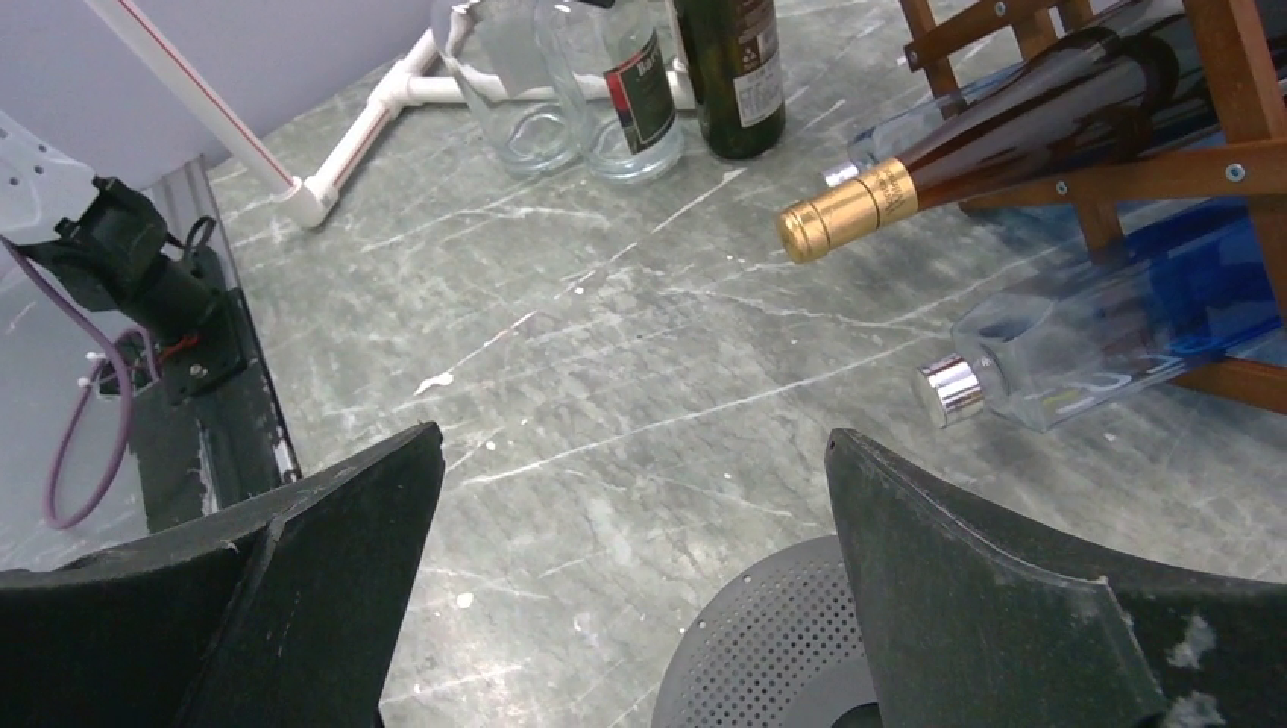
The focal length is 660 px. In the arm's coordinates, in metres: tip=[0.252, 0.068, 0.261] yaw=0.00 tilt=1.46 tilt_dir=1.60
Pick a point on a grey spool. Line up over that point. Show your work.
Grey spool: pixel (765, 671)
Spot straight below the gripper: (741, 623)
Gap right in the image ≈ 0.009 m
Gap up in the image ≈ -0.020 m
Image right, in the arm's axes = (cos(yaw), sin(yaw)) = (cos(0.00), sin(0.00)) = (1.000, 0.000)
Image up, in the arm's axes = (-sin(yaw), cos(yaw)) = (0.000, 1.000)
Move = gap right · image right + gap up · image up = 0.009 · (1.000, 0.000) + (-0.020) · (0.000, 1.000) = (0.009, -0.020) m
New position = tip + move = (0.252, 0.068) + (0.009, -0.020) = (0.261, 0.048) m
Distance to move = √(0.009² + (-0.020)²) = 0.022 m
Already lined up (within 0.02 m)? 0.022 ≥ 0.02, so no
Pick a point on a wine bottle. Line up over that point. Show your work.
Wine bottle: pixel (1105, 326)
Spot straight below the gripper: (741, 623)
Gap right in the image ≈ 0.184 m
Gap up in the image ≈ 0.117 m
Image right, in the arm's axes = (cos(yaw), sin(yaw)) = (cos(0.00), sin(0.00)) = (1.000, 0.000)
Image up, in the arm's axes = (-sin(yaw), cos(yaw)) = (0.000, 1.000)
Move = gap right · image right + gap up · image up = 0.184 · (1.000, 0.000) + 0.117 · (0.000, 1.000) = (0.184, 0.117) m
New position = tip + move = (0.252, 0.068) + (0.184, 0.117) = (0.436, 0.185) m
Distance to move = √(0.184² + 0.117²) = 0.218 m
Already lined up (within 0.02 m)? 0.218 ≥ 0.02, so no
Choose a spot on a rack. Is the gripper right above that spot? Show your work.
Rack: pixel (1240, 167)
Spot straight below the gripper: (741, 623)
Gap right in the image ≈ 0.223 m
Gap up in the image ≈ 0.143 m
Image right, in the arm's axes = (cos(yaw), sin(yaw)) = (cos(0.00), sin(0.00)) = (1.000, 0.000)
Image up, in the arm's axes = (-sin(yaw), cos(yaw)) = (0.000, 1.000)
Move = gap right · image right + gap up · image up = 0.223 · (1.000, 0.000) + 0.143 · (0.000, 1.000) = (0.223, 0.143) m
New position = tip + move = (0.252, 0.068) + (0.223, 0.143) = (0.475, 0.211) m
Distance to move = √(0.223² + 0.143²) = 0.265 m
Lined up (within 0.02 m)? 0.265 ≥ 0.02, so no
